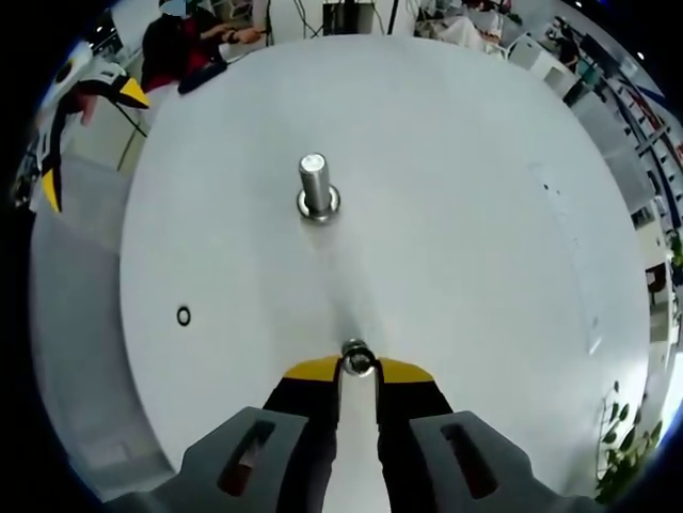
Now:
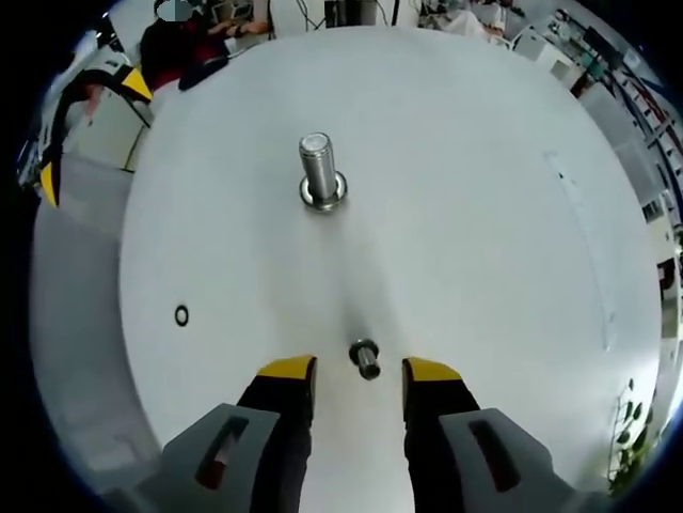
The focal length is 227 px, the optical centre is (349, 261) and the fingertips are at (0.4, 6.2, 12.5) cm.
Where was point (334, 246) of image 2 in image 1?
[327, 254]
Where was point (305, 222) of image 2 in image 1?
[300, 232]
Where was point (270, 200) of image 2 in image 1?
[268, 209]
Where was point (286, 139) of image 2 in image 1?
[281, 149]
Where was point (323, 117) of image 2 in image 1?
[317, 129]
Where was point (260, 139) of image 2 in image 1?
[257, 149]
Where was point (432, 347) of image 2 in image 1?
[417, 351]
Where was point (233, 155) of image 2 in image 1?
[230, 164]
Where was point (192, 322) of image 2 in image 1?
[193, 323]
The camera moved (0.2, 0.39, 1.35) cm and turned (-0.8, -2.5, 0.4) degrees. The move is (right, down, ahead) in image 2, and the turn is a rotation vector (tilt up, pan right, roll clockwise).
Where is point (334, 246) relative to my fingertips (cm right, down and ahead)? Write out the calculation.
In image 1: (327, 254)
Lens distortion: small
Without the rotation = (327, 254) rotated by (0.8, 2.5, -0.4) degrees = (337, 251)
Disparity in y = 251 − 246 = 5 px, too small to triangulate
Estimated depth ≈ 16.9 cm
Right of the camera = (x − centre x) × depth / focal length = (334 − 349) × 16.9 / 227 = -1.1 cm
Down from the camera = (y − centre y) × depth / focal length = (246 − 261) × 16.9 / 227 = -1.1 cm
Offset = (right, down, depth) − fingertips = (-1.1, -1.1, 16.9) − (0.4, 6.2, 12.5) = (-1.5, -7.3, 4.4) cm
Would closing now pinch that exact spot? no
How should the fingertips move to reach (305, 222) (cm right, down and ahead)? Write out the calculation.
In image 1: (300, 232)
Lens distortion: small
Without the rotation = (300, 232) rotated by (0.8, 2.5, -0.4) degrees = (310, 229)
Disparity in y = 229 − 222 = 7 px, too small to triangulate
Estimated depth ≈ 17.4 cm
Right of the camera = (x − centre x) × depth / focal length = (305 − 349) × 17.4 / 227 = -3.4 cm
Down from the camera = (y − centre y) × depth / focal length = (222 − 261) × 17.4 / 227 = -3.0 cm
Offset = (right, down, depth) − fingertips = (-3.4, -3.0, 17.4) − (0.4, 6.2, 12.5) = (-3.8, -9.2, 4.9) cm
Would closing now pinch that exact spot? no
